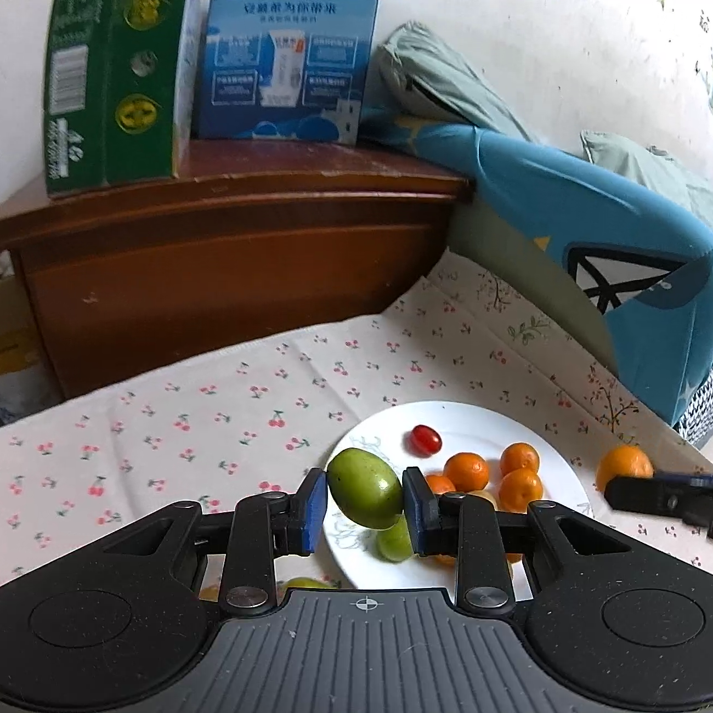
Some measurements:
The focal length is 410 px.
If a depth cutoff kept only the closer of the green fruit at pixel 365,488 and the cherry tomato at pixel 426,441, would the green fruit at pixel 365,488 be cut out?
no
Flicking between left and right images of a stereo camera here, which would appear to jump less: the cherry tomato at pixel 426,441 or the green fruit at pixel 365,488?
the cherry tomato
